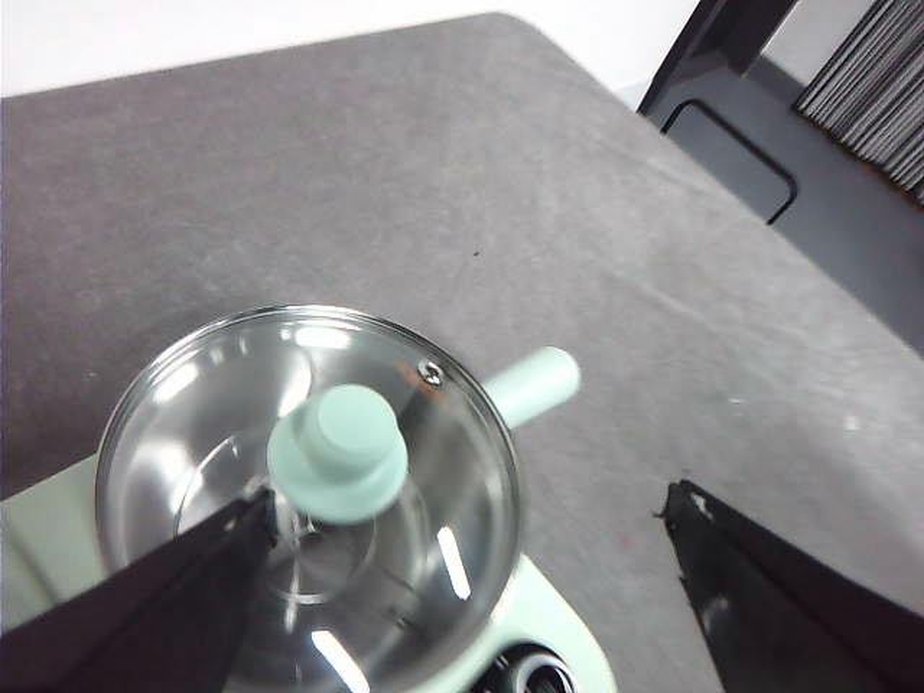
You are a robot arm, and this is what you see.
**Tell me the distance between the camera and the lid at (393, 465). Answer in inches. A rough figure will do.**
around 9 inches

**Where is the lid at (393, 465) left-right relative to the gripper fingers, and how far (inches)? A rough figure will do.**
left 1 inch

